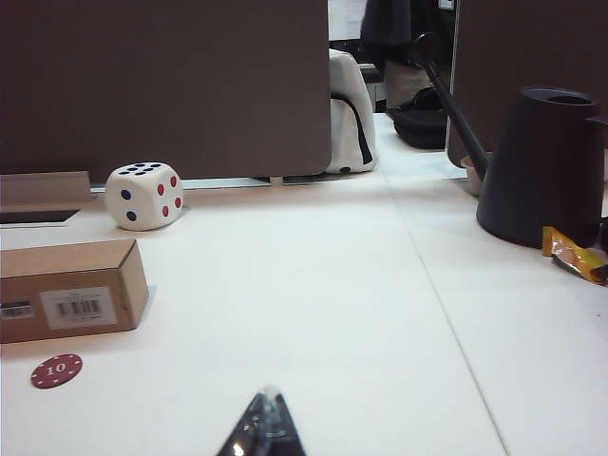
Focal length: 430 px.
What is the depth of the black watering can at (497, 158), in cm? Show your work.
Real size ≈ 16.4 cm
Opposite edges: (477, 210), (526, 86)
Size in the image = sqrt((526 - 477)^2 + (210 - 86)^2) = 133 px
Depth = focal length * real size / size in the image = 430 * 16.4 / 133 = 53.0 cm
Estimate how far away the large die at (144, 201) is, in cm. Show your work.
Real size ≈ 10.4 cm
Opposite edges: (144, 162), (144, 230)
Size in the image = 230 - 162 = 68 px
Depth = focal length * real size / size in the image = 430 * 10.4 / 68 = 65.8 cm
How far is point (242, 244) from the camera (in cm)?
57.1
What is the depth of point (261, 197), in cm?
73.8
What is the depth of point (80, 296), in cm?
39.2
